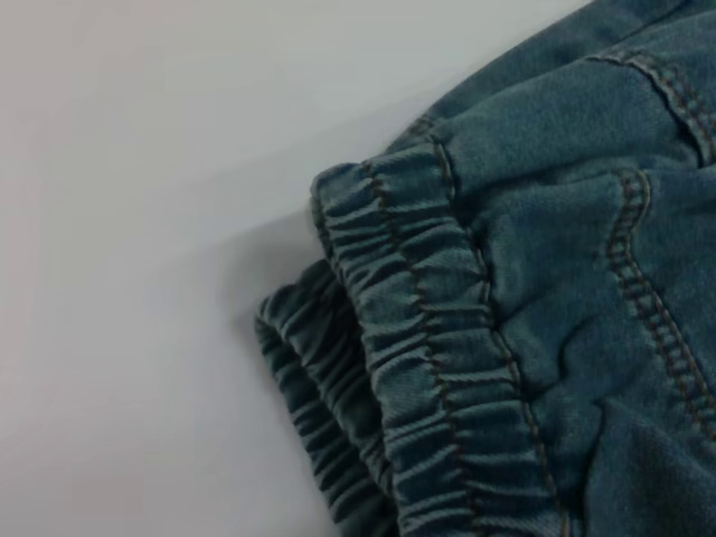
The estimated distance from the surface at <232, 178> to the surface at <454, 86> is 0.087 m.
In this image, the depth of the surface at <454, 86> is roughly 0.248 m.
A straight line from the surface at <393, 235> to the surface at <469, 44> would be 0.105 m long.
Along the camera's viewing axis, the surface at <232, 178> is 0.235 m out.
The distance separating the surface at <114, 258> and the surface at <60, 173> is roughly 0.040 m.
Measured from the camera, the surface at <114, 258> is 0.224 m away.
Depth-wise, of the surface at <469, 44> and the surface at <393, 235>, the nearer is the surface at <393, 235>.
